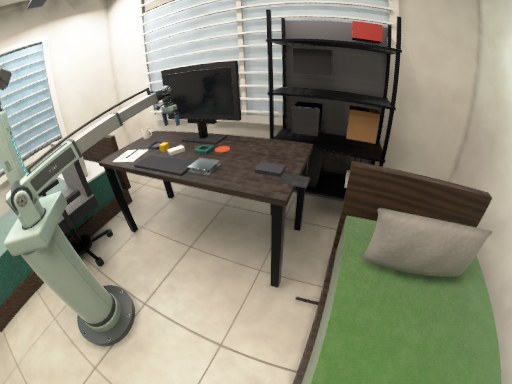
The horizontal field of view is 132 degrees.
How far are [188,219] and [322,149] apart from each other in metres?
1.320

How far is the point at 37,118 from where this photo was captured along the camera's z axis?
1650 mm

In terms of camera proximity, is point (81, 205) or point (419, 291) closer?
point (419, 291)

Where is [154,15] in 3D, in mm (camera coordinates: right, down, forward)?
(-1194, -2077, 1830)

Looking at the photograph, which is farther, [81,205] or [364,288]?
[81,205]

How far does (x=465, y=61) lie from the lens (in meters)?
1.060

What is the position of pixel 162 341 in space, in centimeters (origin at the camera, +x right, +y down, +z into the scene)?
(-55.8, 89.2, 103.1)

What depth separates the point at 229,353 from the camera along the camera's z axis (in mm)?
997

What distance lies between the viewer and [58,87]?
182.6cm

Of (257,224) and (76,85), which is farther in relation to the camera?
(76,85)

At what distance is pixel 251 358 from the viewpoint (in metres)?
0.971

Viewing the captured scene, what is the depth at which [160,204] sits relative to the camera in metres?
2.191

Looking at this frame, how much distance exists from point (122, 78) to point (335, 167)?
315.9cm

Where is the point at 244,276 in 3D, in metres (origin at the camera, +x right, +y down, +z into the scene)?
(-0.079, 0.583, 1.454)

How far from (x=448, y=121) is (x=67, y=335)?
355.3 centimetres

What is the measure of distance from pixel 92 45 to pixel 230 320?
3.703 meters

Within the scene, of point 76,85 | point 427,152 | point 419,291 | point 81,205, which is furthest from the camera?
point 76,85

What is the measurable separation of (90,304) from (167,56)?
251.7cm

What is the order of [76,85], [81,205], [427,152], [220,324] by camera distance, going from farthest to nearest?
[76,85]
[427,152]
[81,205]
[220,324]

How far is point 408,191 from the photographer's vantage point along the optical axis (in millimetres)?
1018

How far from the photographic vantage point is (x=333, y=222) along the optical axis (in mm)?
1866

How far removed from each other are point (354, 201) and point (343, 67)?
1024 mm

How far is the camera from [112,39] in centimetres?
225.9
